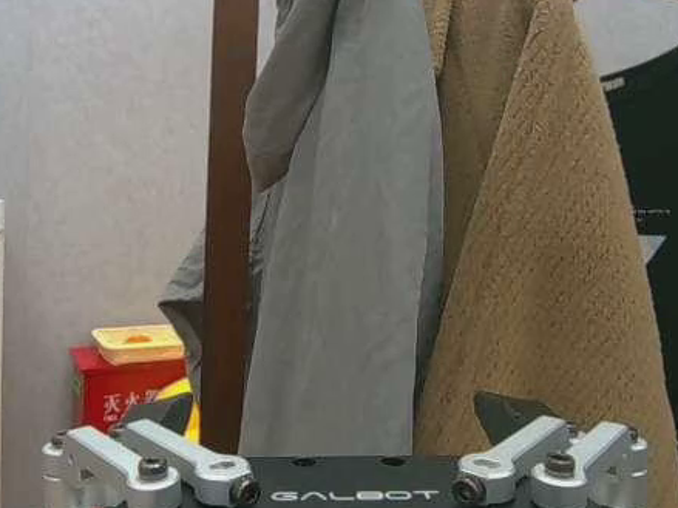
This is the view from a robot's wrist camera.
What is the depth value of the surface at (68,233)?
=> Roughly 152.7 centimetres.
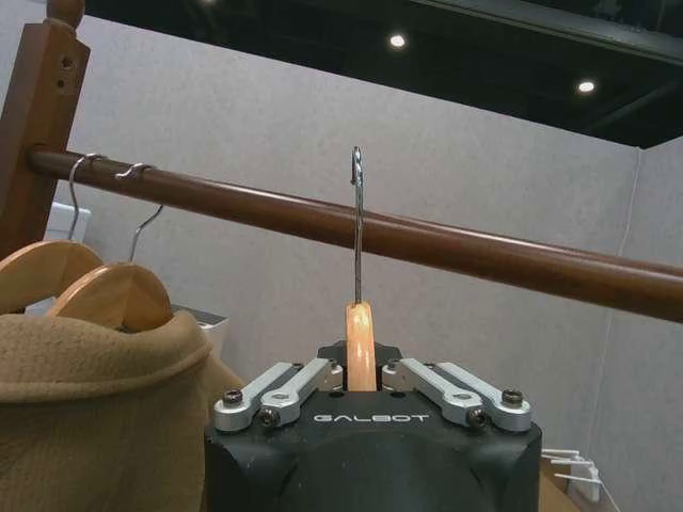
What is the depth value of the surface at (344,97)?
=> Roughly 81.1 centimetres.
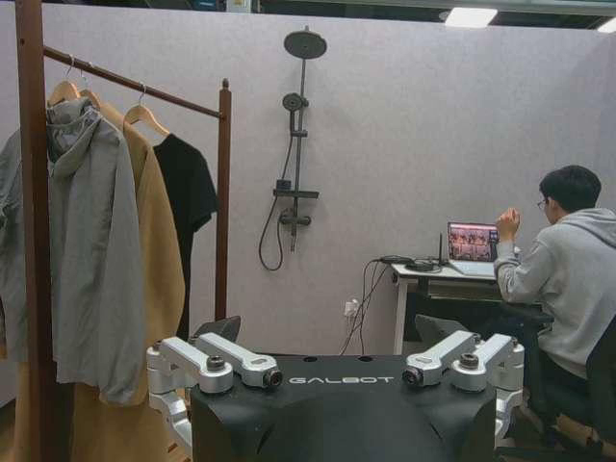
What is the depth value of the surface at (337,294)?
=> Roughly 218.2 centimetres.
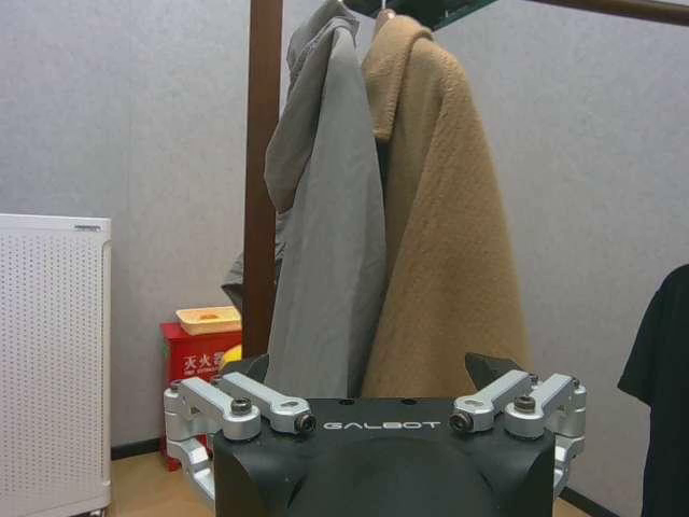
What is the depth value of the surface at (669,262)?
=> Roughly 126.2 centimetres.
